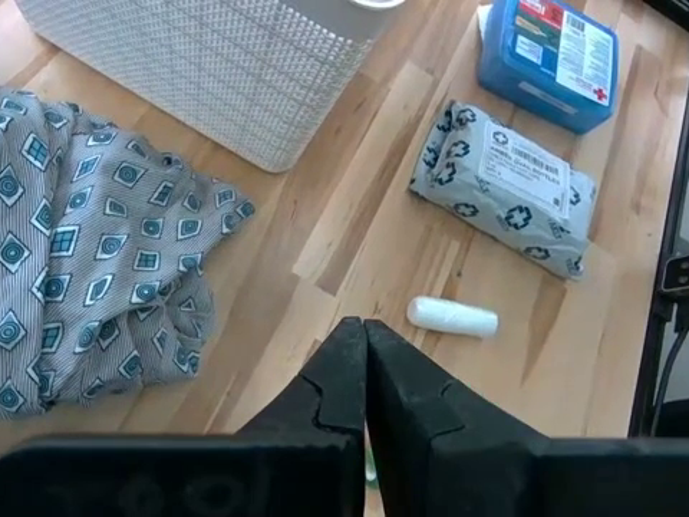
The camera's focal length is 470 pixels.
Are both of these false from the camera's view: 'the wipes pack near [488, 174] is left of the gripper' and 'the gripper is right of the wipes pack near [488, 174]'?
A) yes B) no
A
Scanning this photo from top to bottom, which do you reach first, the wipes pack near [488, 174] or the white tube near [438, 315]?
A) the wipes pack B) the white tube
A
Should the camera pan right to bring the wipes pack near [488, 174] to the centre of the shot?
A) no B) yes
B
With a dark bar growing down from the image's top, would the wipes pack near [488, 174] stay uncovered longer than the white tube near [438, 315]?
A) no B) yes
A
